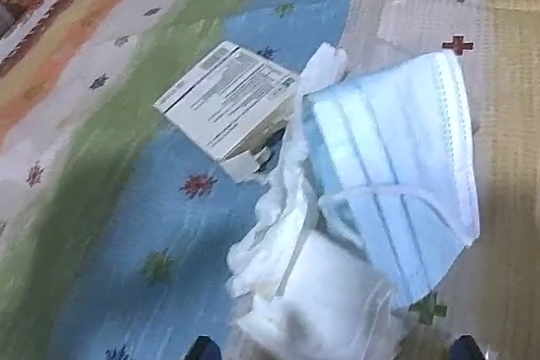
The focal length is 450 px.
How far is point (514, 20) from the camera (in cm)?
26.5
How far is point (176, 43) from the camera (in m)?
0.36
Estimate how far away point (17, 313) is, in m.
0.24
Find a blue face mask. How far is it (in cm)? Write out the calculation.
Pixel: (392, 150)
Edges: (378, 73), (420, 299)
Size in pixels = √((420 − 378)² + (299 − 73)²) = 230 px
True size ≈ 8.9 cm
Depth = focal length × true size ÷ size in pixels = 450 × 8.9 ÷ 230 = 17.4 cm
